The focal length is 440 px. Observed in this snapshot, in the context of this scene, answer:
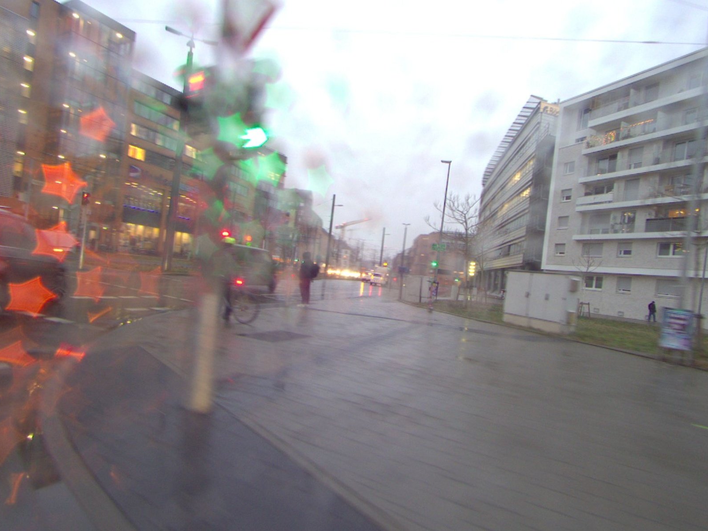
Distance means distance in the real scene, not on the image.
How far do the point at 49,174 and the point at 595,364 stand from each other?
23316 millimetres

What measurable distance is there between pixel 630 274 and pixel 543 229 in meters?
10.6

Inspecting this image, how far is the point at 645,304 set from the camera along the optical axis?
37273mm

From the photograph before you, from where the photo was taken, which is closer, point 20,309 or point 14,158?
point 20,309

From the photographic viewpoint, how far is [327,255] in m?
52.3

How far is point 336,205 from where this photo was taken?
172ft

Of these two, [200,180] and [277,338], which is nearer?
[277,338]

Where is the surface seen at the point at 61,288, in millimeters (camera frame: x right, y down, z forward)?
(-6363, 491, 9539)

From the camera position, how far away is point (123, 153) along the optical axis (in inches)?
2562

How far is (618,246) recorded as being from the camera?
39686 millimetres

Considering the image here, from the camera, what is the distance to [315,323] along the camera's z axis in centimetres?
1076

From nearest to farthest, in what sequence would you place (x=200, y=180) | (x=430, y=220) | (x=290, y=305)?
(x=290, y=305)
(x=430, y=220)
(x=200, y=180)

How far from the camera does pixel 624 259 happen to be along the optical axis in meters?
39.0

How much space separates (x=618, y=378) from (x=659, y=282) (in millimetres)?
35933

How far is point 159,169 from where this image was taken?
7037cm

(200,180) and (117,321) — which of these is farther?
(200,180)

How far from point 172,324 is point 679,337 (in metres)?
11.1

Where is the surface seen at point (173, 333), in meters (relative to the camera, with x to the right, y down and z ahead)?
(-3.21, 1.17, 7.77)

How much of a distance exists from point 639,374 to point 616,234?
3660cm

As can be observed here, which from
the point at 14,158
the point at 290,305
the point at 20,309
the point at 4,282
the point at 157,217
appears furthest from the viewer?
the point at 157,217

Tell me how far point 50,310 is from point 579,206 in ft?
149

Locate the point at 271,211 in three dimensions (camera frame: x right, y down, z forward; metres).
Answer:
(-6.24, -3.91, 33.13)

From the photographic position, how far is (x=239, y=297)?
383 inches
